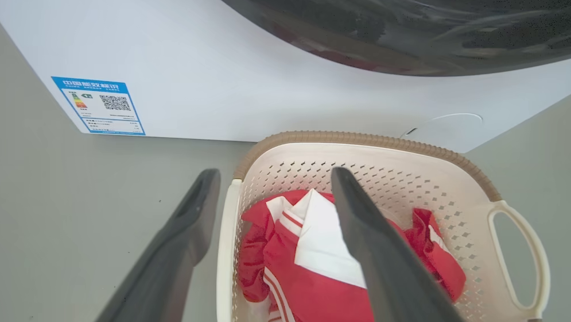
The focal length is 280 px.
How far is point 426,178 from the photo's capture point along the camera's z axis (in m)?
0.361

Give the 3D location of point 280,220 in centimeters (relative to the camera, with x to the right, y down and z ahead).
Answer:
(-0.6, 6.7, 32.5)

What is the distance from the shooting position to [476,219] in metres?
0.342

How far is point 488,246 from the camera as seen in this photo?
1.078ft

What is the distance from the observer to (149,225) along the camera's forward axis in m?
0.346

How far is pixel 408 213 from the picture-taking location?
1.330 feet

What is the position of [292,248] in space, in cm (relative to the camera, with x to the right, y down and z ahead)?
(0.7, 9.3, 31.0)

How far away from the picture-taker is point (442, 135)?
0.434 metres

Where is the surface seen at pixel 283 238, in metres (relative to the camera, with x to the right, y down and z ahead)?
(-0.003, 0.084, 0.318)

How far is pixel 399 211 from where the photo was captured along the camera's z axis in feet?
1.329

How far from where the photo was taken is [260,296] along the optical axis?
310 millimetres

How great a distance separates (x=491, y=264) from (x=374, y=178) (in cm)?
15.6

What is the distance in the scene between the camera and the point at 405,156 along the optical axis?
0.337 m
